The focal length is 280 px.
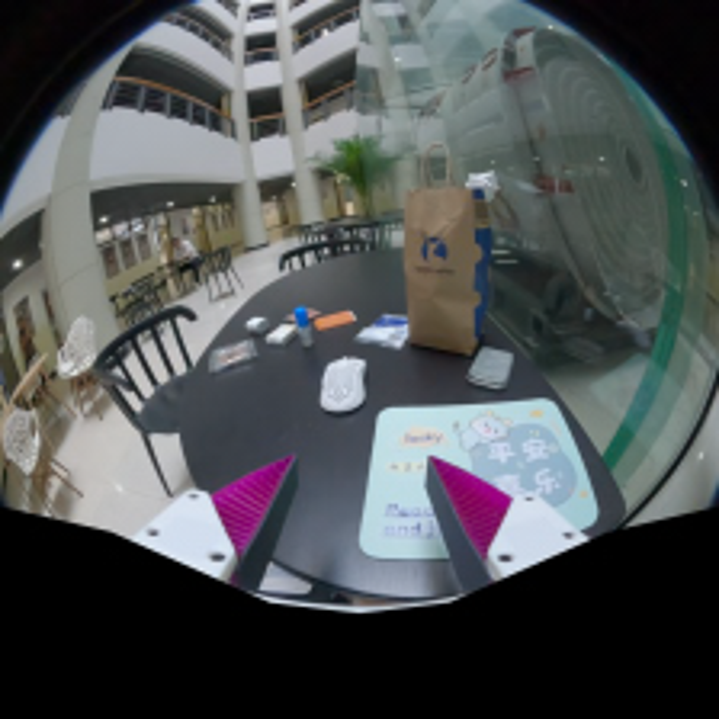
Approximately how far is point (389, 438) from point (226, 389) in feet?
1.062

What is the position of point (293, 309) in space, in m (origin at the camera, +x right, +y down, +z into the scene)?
(-0.194, -0.143, 0.798)

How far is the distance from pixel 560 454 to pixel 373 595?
26.0cm

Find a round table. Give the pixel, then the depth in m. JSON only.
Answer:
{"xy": [242, 434], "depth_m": 0.376}

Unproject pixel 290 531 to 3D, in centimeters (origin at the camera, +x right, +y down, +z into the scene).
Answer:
(-7.1, 17.6, 24.1)

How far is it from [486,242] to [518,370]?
0.213 metres

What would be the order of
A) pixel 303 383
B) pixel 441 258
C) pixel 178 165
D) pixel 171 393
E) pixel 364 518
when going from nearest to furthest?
pixel 364 518, pixel 441 258, pixel 303 383, pixel 171 393, pixel 178 165

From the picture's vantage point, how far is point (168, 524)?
71 mm

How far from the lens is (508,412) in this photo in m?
0.340

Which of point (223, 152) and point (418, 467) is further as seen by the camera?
point (223, 152)

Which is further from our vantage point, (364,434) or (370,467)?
(364,434)

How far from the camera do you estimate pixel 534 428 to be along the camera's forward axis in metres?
0.305

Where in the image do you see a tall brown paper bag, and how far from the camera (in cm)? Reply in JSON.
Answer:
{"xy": [441, 264], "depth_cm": 41.2}

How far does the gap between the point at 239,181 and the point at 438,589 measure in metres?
7.651

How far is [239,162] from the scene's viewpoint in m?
5.269

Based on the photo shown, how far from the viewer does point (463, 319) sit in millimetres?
446

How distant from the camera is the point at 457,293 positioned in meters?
0.427

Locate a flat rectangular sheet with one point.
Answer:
[418, 483]

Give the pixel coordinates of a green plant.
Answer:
[357,168]

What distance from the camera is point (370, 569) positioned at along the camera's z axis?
198 millimetres

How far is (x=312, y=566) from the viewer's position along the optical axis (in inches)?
8.08
